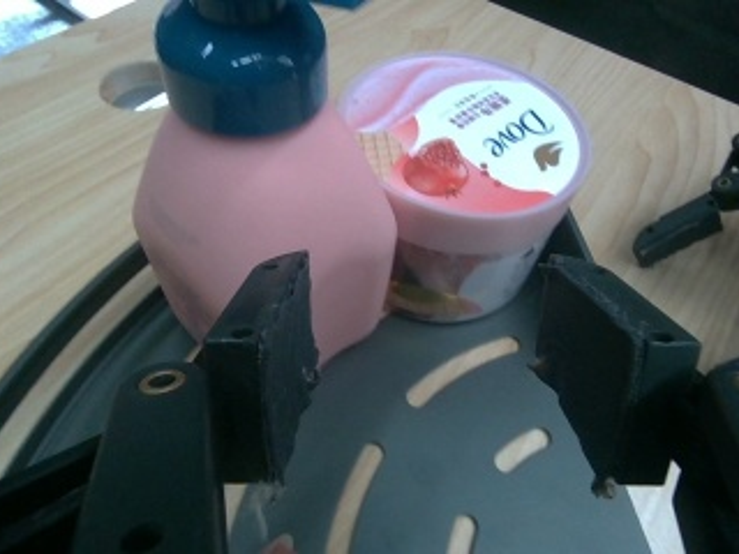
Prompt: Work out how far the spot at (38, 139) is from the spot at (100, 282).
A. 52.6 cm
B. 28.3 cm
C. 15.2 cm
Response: C

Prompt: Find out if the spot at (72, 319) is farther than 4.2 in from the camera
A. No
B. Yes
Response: B

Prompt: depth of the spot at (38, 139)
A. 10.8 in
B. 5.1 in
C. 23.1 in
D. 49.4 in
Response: A

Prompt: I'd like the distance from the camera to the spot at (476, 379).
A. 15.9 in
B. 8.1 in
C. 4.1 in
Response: B

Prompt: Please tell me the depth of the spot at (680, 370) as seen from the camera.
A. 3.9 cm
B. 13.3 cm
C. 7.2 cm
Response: C

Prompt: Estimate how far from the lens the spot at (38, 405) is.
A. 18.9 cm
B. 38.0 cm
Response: A

